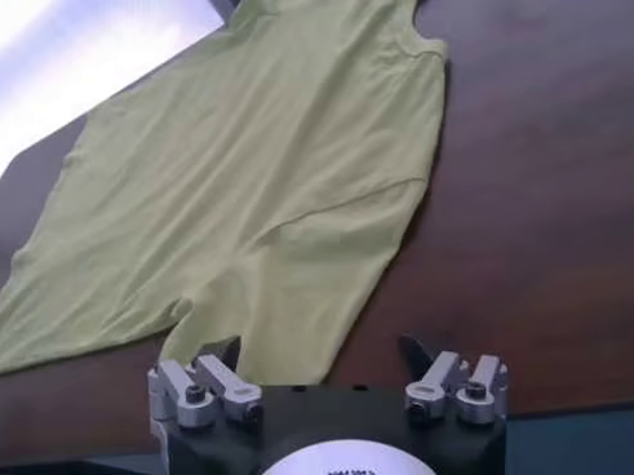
Query: How far would I have to move to get from the spot at pixel <460, 262> to the spot at pixel <129, 149> in a straight line? Answer in mm. A rough figure will do.
Result: around 514 millimetres
Query: whats closer to the camera the spot at pixel <460, 262> or the spot at pixel <129, 149>
Result: the spot at pixel <460, 262>
Query: What's the length of the vector from the spot at pixel <282, 376> to the spot at pixel <119, 58>? Answer in mm. A rough figure will do.
Result: around 837 millimetres
Query: ok so the spot at pixel <119, 58> and the spot at pixel <282, 376>, which one is further away from the camera in this shot
Result: the spot at pixel <119, 58>
Query: How far does the camera sit from the spot at pixel <407, 223>? Answer in mm. A rough figure will do.
Result: around 265 millimetres
Query: Find the distance between the spot at pixel <100, 365> and the camera. Answer in mm. A rough figure will do.
Result: around 338 millimetres
Query: How far does the camera sit from the spot at pixel <416, 305>? Answer in mm. A rough figure will do.
Result: around 233 millimetres
